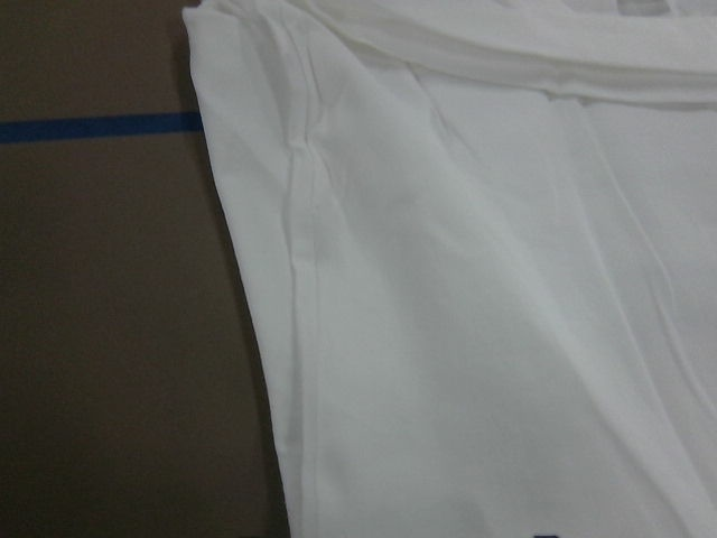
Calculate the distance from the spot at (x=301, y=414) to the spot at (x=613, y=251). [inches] 6.1 inches.
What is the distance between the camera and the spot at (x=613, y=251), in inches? 9.3 inches.
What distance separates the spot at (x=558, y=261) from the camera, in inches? 9.0 inches.
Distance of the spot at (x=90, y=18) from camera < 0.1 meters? Nope.
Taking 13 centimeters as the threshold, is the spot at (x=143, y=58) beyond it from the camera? Yep.
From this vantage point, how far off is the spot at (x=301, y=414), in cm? 18.7 centimeters.
